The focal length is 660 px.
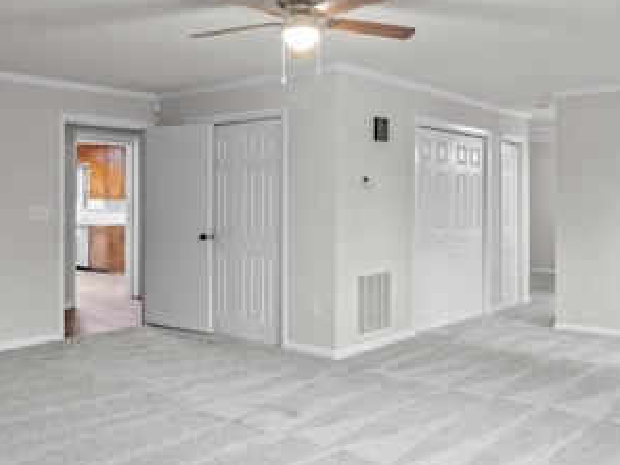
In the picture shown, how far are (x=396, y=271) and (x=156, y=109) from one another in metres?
2.94

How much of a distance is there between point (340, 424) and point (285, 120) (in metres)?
2.85

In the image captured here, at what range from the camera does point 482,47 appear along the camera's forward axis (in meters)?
4.62

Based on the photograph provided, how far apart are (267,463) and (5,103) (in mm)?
4022

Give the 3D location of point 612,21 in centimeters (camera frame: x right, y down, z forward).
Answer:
(180, -125, 400)

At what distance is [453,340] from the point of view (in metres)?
5.86

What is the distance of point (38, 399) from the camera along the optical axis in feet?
13.3

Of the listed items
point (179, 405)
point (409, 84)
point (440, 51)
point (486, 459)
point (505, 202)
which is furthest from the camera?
point (505, 202)

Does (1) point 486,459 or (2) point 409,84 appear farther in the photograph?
(2) point 409,84

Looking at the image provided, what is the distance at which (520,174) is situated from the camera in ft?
26.1

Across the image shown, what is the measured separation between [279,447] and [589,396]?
2.11m

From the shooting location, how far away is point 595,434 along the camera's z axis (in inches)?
135

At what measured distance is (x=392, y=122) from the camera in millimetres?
5830

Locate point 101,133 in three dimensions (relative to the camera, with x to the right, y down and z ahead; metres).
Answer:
(-2.28, -1.08, 7.15)

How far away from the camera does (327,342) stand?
207 inches

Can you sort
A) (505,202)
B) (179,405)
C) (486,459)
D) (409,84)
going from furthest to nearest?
(505,202), (409,84), (179,405), (486,459)

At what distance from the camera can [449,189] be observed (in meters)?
6.70

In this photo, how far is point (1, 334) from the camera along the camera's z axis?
5.47 metres

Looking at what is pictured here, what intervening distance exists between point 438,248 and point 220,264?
2161 millimetres

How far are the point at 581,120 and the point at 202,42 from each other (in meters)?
3.70

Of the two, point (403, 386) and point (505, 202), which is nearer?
point (403, 386)

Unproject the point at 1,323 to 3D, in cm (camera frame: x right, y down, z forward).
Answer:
(-261, 78, 547)
